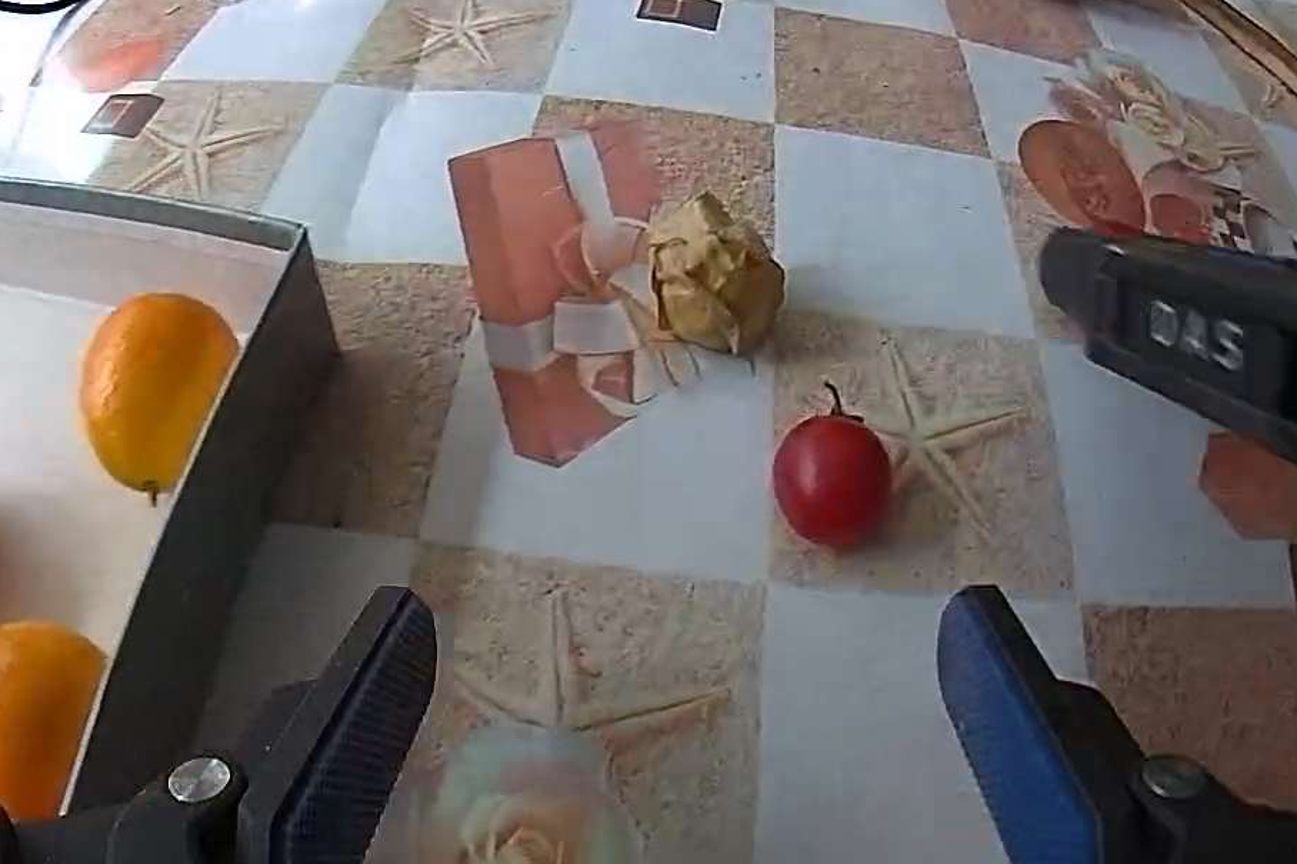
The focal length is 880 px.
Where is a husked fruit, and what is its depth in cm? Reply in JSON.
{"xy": [713, 274], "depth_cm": 17.1}
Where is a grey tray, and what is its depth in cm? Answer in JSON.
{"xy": [277, 317], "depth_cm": 14.9}
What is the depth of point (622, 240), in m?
0.204
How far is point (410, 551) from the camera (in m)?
0.155
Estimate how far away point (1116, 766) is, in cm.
7.4
